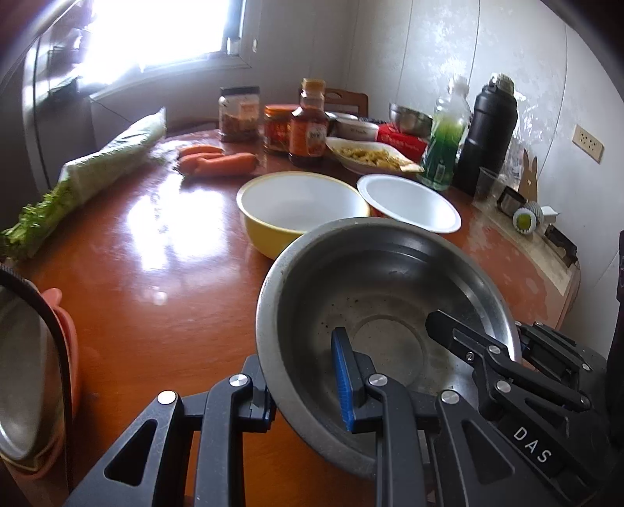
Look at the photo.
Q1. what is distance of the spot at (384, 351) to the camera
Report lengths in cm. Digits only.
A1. 13.5

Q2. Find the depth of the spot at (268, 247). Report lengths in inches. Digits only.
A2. 6.9

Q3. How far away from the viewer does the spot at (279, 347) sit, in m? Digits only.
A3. 0.086

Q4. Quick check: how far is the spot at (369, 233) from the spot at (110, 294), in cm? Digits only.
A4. 21.7

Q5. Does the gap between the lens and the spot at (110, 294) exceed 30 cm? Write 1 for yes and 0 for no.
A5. 0

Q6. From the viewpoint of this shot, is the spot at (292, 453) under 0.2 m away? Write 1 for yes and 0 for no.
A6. 1

